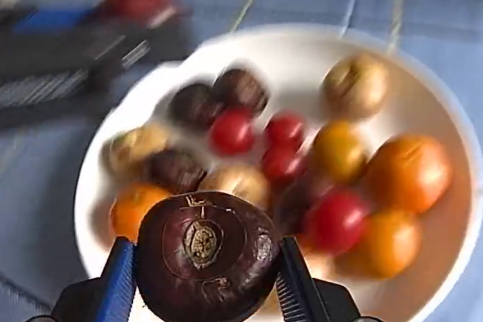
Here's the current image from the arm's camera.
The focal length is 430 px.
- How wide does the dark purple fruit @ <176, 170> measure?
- The true width of the dark purple fruit @ <176, 170> is 1.3 inches.
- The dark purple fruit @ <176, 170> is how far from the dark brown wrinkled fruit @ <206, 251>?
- The actual distance between the dark brown wrinkled fruit @ <206, 251> and the dark purple fruit @ <176, 170> is close to 5.5 inches.
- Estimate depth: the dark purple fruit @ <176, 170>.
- The distance from the camera to the dark purple fruit @ <176, 170> comes out to 9.9 inches.
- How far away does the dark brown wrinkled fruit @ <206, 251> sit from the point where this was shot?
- The estimated depth of the dark brown wrinkled fruit @ <206, 251> from the camera is 4.5 inches.
